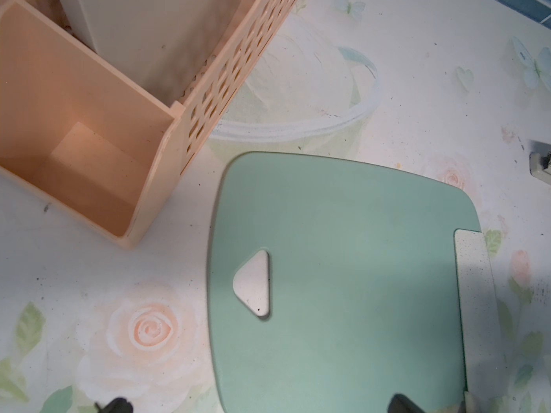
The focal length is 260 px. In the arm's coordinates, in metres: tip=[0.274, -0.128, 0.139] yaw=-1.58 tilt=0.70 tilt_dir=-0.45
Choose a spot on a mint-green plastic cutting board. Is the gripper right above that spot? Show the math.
Mint-green plastic cutting board: at (357, 337)
Spot straight below the gripper: (207, 333)
Gap right in the picture: about 0.147 m
Gap up in the picture: about -0.012 m
Picture right, in the arm's axes = (cos(yaw), sin(yaw)) = (cos(-1.58), sin(-1.58)) = (-0.009, -1.000)
Picture up, in the arm's axes = (-sin(yaw), cos(yaw)) = (1.000, -0.009)
Move = gap right * picture right + gap up * picture up = 0.147 * (-0.009, -1.000) + (-0.012) * (1.000, -0.009) = (-0.013, -0.147) m
Goal = tip + move = (0.274, -0.128) + (-0.013, -0.147) = (0.261, -0.275) m
Length of the move = sqrt((-0.013)^2 + (-0.147)^2) = 0.148 m
Lined up (within 0.02 m)? 0.148 >= 0.02, so no
